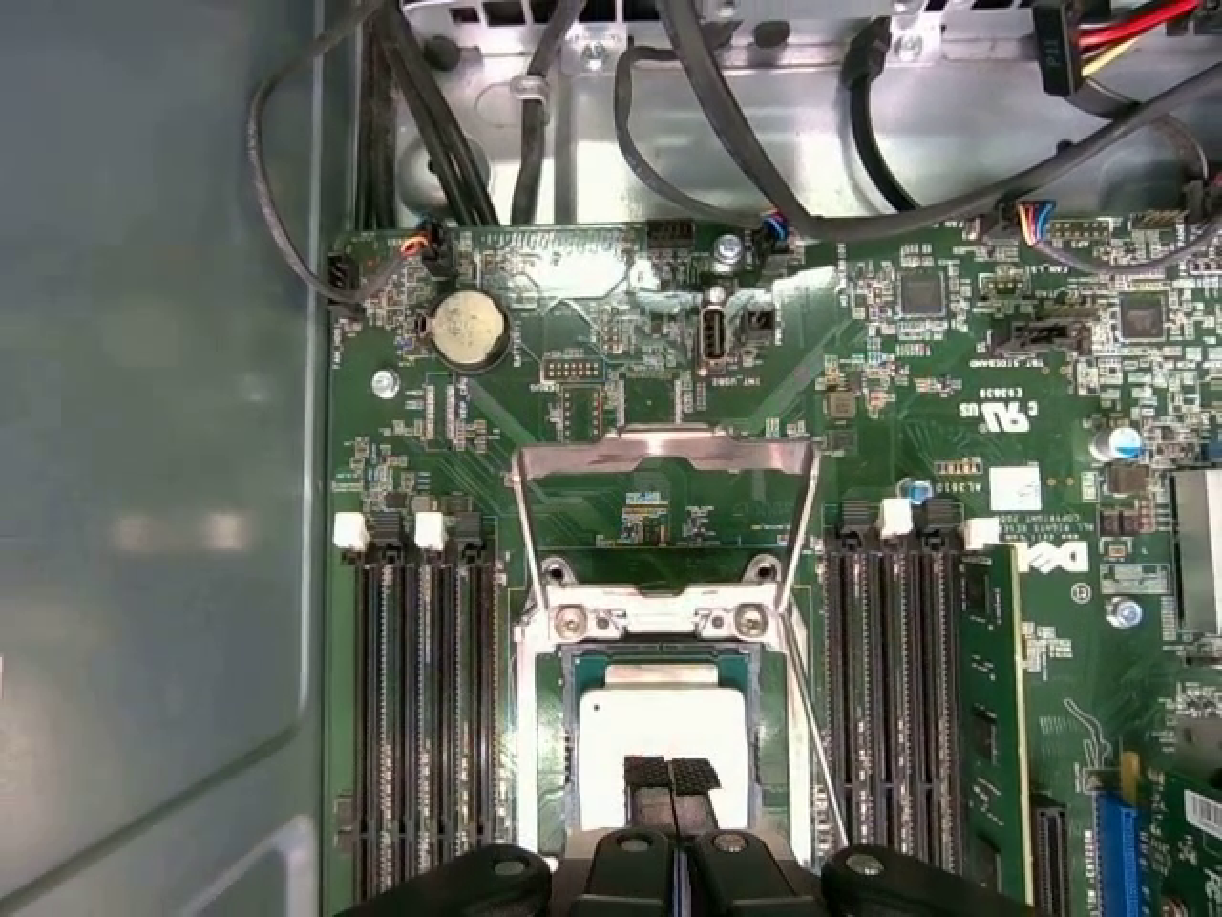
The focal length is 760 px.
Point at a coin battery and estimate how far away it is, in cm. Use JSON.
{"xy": [468, 329], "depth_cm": 20.2}
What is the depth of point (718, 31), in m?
0.217
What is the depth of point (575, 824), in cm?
19.2
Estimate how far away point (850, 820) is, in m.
0.193
